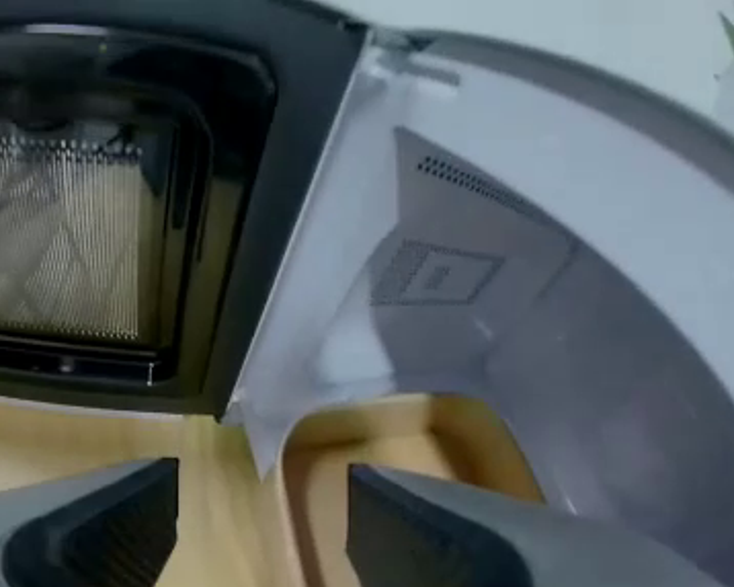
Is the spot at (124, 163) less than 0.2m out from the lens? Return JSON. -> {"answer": true}
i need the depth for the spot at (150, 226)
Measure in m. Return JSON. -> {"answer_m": 0.130}
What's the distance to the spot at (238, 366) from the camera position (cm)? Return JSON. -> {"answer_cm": 20.7}
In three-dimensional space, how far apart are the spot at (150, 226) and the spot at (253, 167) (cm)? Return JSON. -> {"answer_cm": 6.2}
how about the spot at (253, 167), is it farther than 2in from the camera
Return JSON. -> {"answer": true}
